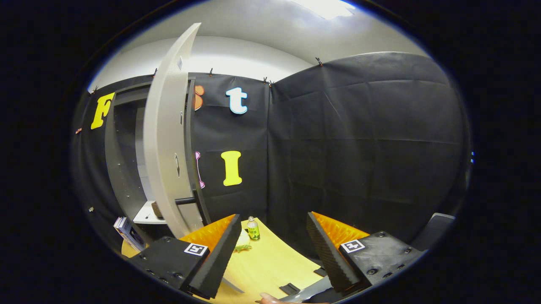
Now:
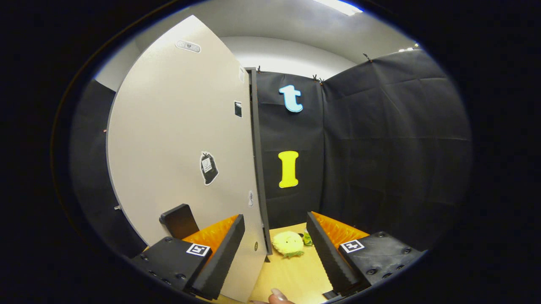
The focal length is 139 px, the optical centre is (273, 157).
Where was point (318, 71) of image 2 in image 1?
[270, 73]
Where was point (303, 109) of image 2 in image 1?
[247, 110]
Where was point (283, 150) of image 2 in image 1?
[226, 150]
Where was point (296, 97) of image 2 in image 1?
[242, 99]
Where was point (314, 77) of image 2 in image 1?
[264, 79]
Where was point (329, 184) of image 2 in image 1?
[273, 182]
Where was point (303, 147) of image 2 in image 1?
[246, 147]
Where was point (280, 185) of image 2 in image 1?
[224, 183]
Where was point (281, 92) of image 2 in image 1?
[227, 94]
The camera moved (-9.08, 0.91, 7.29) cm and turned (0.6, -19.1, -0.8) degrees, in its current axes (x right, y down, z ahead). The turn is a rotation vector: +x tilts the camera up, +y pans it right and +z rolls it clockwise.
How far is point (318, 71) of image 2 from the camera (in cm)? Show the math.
Match in image 1: (270, 73)
Lens distortion: too large to triangulate
Estimated depth ≈ 124.0 cm
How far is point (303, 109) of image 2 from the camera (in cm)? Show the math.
Match in image 1: (247, 110)
Lens distortion: too large to triangulate
Estimated depth ≈ 116.0 cm
